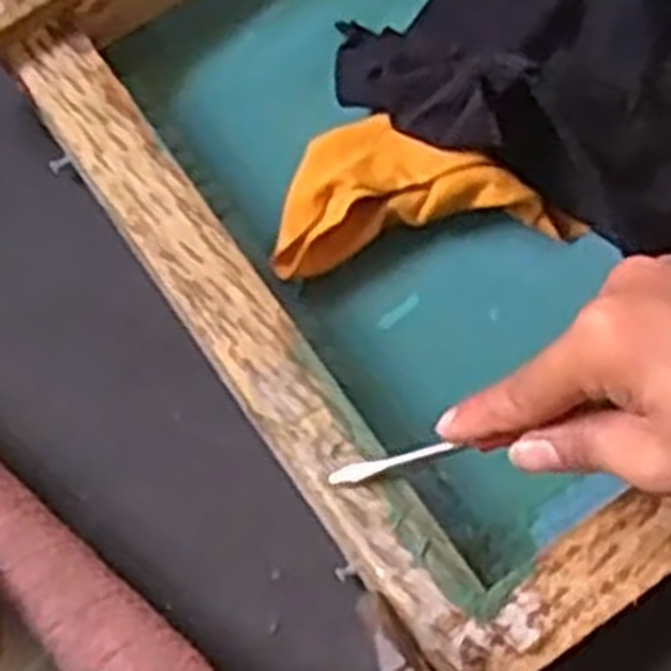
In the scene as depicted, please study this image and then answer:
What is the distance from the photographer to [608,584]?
47.2cm

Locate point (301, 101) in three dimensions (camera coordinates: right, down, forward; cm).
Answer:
(-1.6, -10.8, 55.9)

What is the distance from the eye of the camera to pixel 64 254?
54.1cm

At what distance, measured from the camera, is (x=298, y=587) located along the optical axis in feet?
1.656

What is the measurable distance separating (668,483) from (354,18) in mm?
281

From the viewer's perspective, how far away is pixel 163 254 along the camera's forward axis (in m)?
0.509

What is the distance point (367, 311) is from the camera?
540 mm

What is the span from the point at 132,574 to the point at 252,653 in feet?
0.200

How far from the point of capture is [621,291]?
16.00 inches

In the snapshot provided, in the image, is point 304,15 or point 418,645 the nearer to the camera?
point 418,645

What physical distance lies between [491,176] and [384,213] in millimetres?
49

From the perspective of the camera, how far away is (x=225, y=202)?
0.554 m

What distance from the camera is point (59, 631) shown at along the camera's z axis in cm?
46.5

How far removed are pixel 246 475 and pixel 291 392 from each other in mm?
51

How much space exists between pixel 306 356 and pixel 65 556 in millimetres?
127

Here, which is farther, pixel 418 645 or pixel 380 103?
pixel 380 103

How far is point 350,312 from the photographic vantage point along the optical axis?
54.0cm

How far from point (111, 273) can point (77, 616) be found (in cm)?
15.9

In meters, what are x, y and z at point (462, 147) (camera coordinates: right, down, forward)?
(0.054, -0.080, 0.519)

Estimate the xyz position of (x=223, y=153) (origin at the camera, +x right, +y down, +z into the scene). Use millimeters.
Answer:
(-52, -85, 561)

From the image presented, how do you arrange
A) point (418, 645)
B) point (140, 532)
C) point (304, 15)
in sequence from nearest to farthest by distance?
1. point (418, 645)
2. point (140, 532)
3. point (304, 15)

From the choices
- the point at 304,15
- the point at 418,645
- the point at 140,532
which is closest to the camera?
the point at 418,645

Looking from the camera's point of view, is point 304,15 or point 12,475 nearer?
point 12,475
